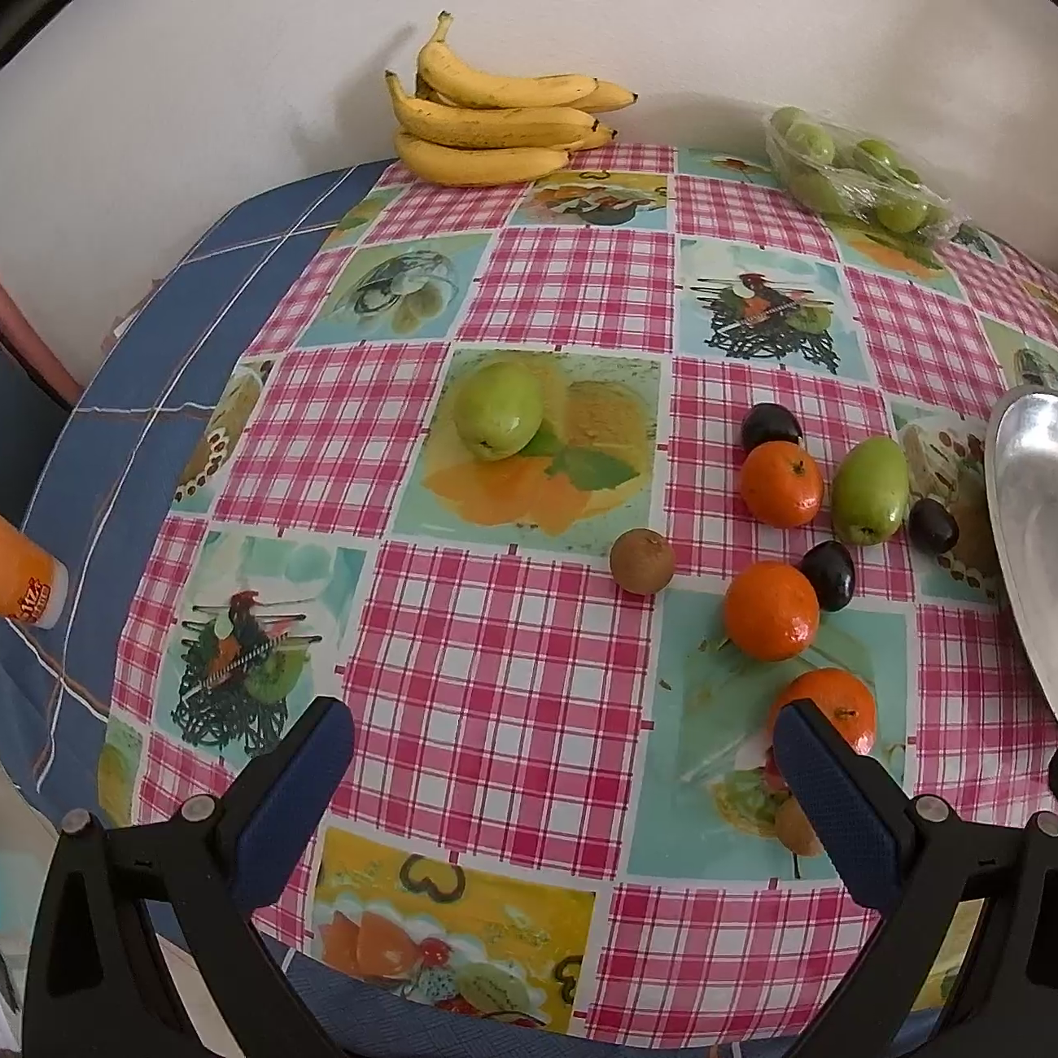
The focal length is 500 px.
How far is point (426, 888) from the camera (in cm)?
15.7
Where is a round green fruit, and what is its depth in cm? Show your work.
Position in the image: (498, 409)
Edge pixels: (451, 411), (544, 411)
Apparent size = 544 - 451 = 93 px
Physical size ~ 4.0 cm
Distance = focal length * physical size / apparent size = 500 * 4.0 / 93 = 21.5 cm
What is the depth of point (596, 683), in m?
0.185
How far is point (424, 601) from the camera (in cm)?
20.4
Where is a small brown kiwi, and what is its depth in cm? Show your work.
Position in the image: (643, 560)
Edge pixels: (642, 528), (642, 596)
Apparent size = 596 - 528 = 68 px
Physical size ~ 2.5 cm
Distance = focal length * physical size / apparent size = 500 * 2.5 / 68 = 18.4 cm
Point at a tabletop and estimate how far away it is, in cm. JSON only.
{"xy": [496, 652], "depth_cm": 19.3}
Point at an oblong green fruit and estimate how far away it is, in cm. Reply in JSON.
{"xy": [872, 491], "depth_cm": 17.2}
